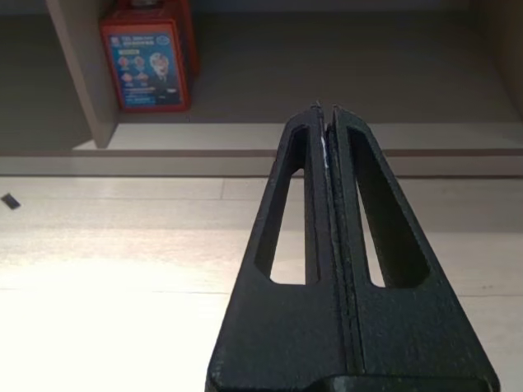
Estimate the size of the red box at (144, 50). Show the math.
Real span ≈ 19.4 cm
Edges: (135, 9), (159, 110)
Span in pixels = √((159 - 135)² + (110 - 9)²) = 104 px
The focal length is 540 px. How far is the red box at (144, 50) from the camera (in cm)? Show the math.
Distance = focal length · real span / span in pixels = 540 · 19.4 / 104 = 100.7 cm
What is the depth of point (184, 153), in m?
0.98
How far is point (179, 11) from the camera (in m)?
1.00
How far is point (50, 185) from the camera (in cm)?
101.1
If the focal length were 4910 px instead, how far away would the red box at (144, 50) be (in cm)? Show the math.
Distance = focal length · real span / span in pixels = 4910 · 19.4 / 104 = 915.9 cm
